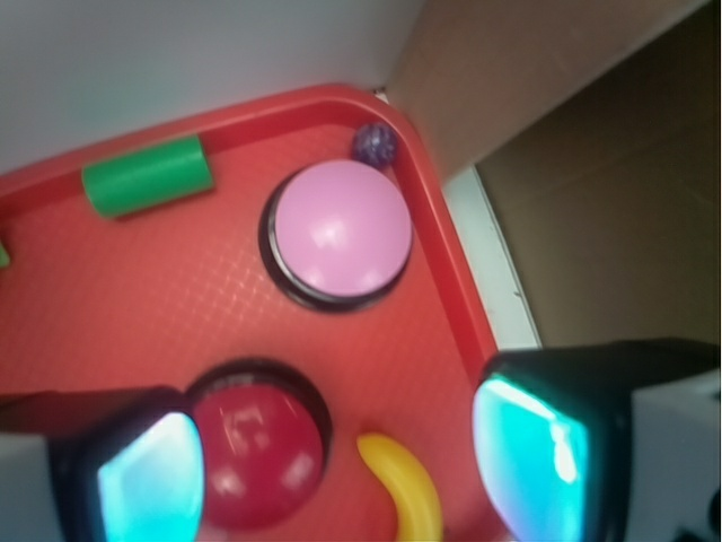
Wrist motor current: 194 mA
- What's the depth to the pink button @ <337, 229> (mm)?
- Roughly 184 millimeters.
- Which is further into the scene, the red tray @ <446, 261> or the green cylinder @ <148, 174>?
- The red tray.
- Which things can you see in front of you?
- I can see a red tray holding a pink button, a red button, a green cylinder, a yellow banana-shaped object, a small purple ball and a bit of something green at the left edge.
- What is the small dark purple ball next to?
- It is next to the pink button, in the corner of the red tray.
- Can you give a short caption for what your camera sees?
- Colourful objects on a red tray
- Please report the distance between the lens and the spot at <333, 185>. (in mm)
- Roughly 187 millimeters.
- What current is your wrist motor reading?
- 194 mA
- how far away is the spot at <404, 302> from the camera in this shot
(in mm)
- Roughly 226 millimeters.
